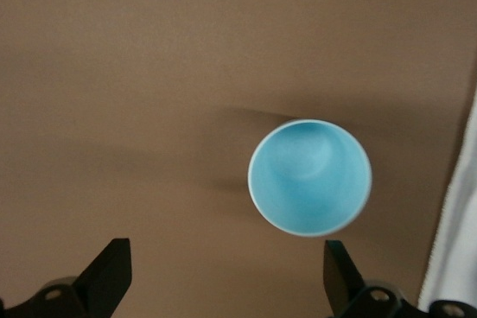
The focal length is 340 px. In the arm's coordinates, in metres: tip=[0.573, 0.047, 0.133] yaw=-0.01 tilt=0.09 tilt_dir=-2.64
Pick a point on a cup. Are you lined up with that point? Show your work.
Cup: at (309, 174)
Going straight down, the gripper lands at: (248, 183)
Error right in the image ≈ 0.053 m
Error up in the image ≈ 0.008 m
Image right, in the arm's axes = (cos(yaw), sin(yaw)) = (cos(-0.01), sin(-0.01)) = (1.000, -0.010)
Image up, in the arm's axes = (-sin(yaw), cos(yaw)) = (0.010, 1.000)
Move = error right × image right + error up × image up = 0.053 × (1.000, -0.010) + 0.008 × (0.010, 1.000) = (0.053, 0.007) m
Target = tip + move = (0.573, 0.047) + (0.053, 0.007) = (0.626, 0.054) m
Distance to move = √(0.053² + 0.007²) = 0.053 m
Lined up (within 0.02 m)? 0.053 ≥ 0.02, so no
